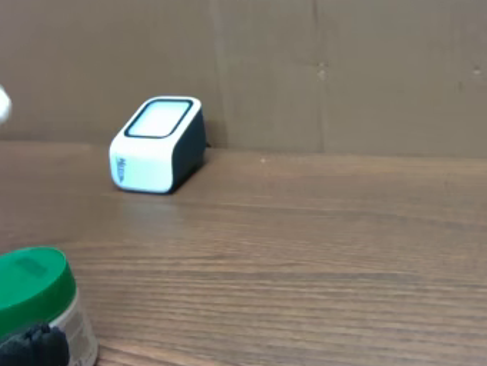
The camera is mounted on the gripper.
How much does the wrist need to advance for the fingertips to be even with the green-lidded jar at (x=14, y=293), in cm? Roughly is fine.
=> 15 cm
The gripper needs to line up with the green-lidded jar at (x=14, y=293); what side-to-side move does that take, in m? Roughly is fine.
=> left: 0.17 m
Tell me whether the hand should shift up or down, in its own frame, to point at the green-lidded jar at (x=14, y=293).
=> down
